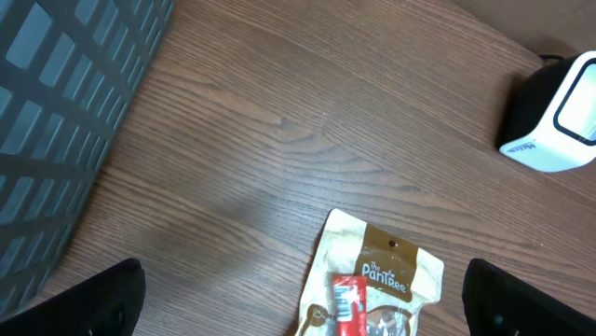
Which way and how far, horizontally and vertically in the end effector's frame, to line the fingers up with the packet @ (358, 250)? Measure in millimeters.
Right by 65 mm, then down by 149 mm.
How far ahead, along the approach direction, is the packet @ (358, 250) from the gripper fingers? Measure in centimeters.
18.2 cm.
